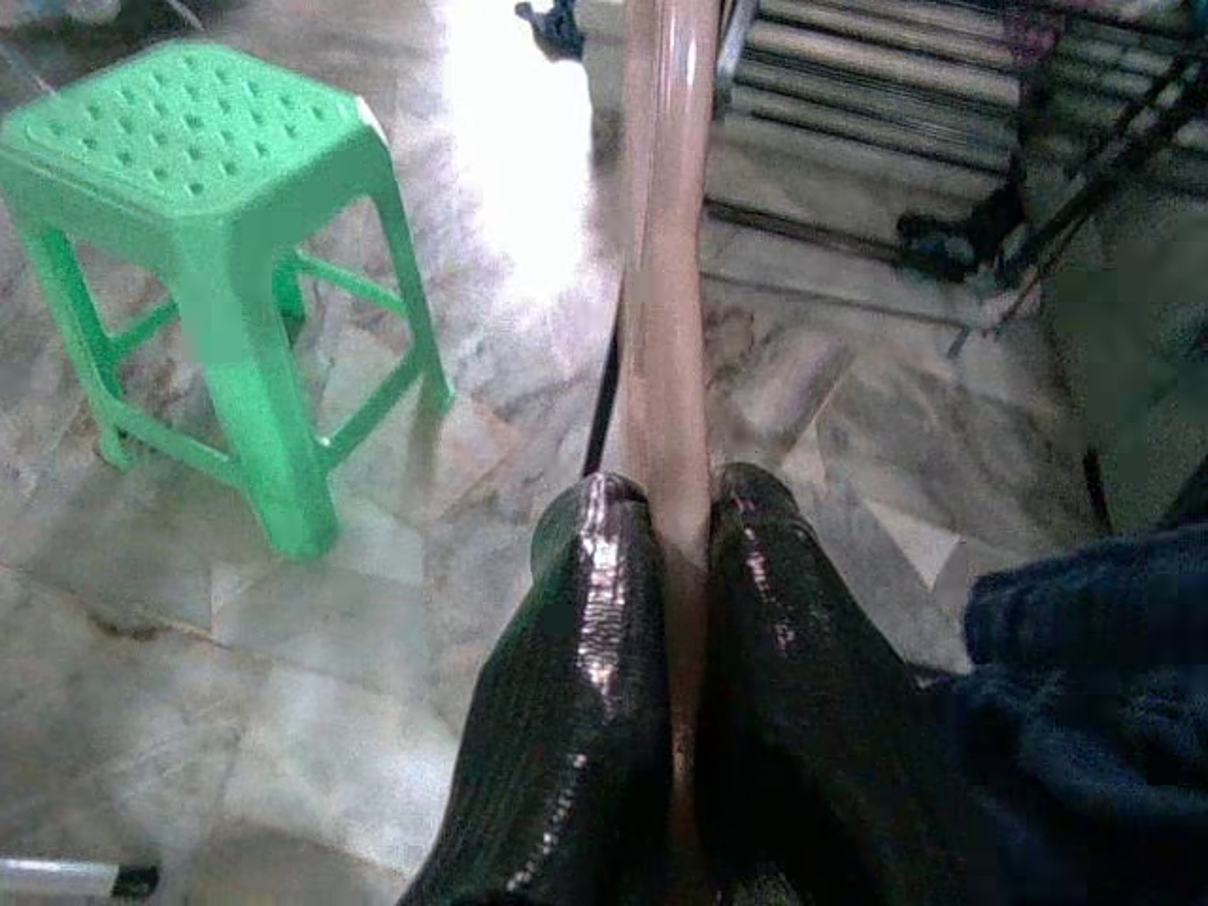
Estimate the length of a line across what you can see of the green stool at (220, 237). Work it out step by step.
Actual span ≈ 51.8 cm
Edges: (150, 52), (333, 534)
Span in pixels = sqrt((333 - 150)^2 + (534 - 52)^2) = 516 px
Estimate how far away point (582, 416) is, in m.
1.070
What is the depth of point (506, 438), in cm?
102.7
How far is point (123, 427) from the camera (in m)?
0.855
